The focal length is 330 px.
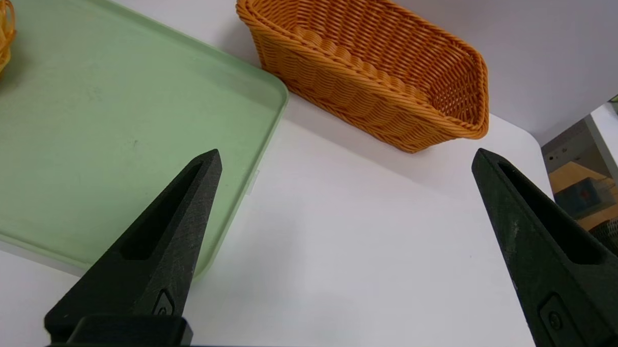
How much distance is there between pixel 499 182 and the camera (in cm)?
9.8

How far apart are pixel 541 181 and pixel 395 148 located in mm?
248

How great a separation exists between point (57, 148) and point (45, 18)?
16.7cm

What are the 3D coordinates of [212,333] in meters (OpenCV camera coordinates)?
(-0.069, 0.115, 0.237)

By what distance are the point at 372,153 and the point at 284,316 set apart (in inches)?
8.40

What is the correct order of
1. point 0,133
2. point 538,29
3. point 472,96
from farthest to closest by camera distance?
point 538,29
point 472,96
point 0,133

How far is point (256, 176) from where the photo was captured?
32.2 cm

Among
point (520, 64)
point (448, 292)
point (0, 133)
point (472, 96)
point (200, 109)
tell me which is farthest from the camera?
point (520, 64)

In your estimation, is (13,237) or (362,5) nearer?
(13,237)

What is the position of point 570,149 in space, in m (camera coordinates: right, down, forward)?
(0.650, -0.061, 0.795)

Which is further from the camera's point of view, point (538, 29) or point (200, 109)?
point (538, 29)

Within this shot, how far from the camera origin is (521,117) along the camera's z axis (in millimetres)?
526

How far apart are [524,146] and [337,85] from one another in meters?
0.352

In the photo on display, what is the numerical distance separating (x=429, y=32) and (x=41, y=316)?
493 mm

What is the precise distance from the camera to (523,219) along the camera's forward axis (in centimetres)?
8.5

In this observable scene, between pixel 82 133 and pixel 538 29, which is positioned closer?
pixel 82 133

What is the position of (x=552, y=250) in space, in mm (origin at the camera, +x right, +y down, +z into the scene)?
(56, 18, 74)

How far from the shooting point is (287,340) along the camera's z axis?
25.0 centimetres

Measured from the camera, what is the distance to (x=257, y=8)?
35.1cm

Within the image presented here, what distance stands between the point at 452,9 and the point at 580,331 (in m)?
0.466

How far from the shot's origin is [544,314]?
0.076 meters

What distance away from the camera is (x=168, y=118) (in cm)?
32.5

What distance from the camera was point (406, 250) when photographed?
0.330 metres
